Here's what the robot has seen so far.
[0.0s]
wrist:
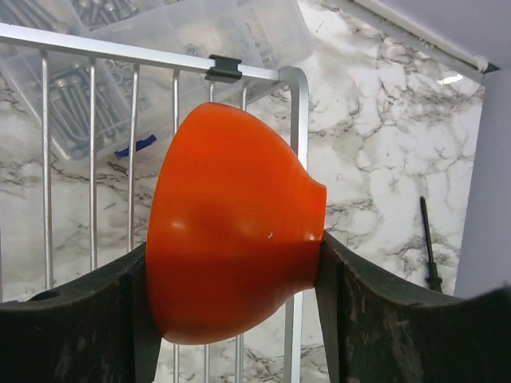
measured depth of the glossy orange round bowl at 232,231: 103 millimeters
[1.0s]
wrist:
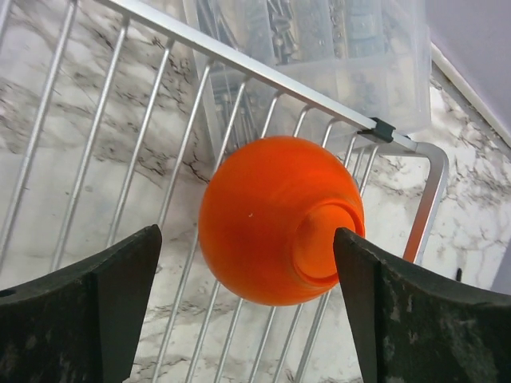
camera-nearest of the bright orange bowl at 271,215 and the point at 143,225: the bright orange bowl at 271,215
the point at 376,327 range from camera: 94 millimeters
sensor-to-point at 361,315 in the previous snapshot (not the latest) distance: 75 millimeters
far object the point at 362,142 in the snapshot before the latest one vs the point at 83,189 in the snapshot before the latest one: the point at 362,142 in the snapshot before the latest one
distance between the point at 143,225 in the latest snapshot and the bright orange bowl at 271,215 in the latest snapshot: 111 millimeters
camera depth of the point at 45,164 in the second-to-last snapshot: 174 millimeters
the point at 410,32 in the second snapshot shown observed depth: 261 millimeters
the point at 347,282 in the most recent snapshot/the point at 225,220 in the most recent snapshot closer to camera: the point at 347,282 in the most recent snapshot
